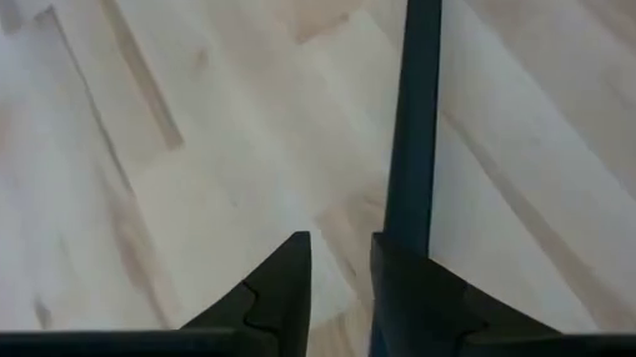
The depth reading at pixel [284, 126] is 0.231 m.
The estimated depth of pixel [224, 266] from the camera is 0.222 m.
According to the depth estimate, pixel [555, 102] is 0.204 m from the camera.
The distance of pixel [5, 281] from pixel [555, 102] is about 0.336 m.
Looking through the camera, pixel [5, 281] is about 0.248 m away.
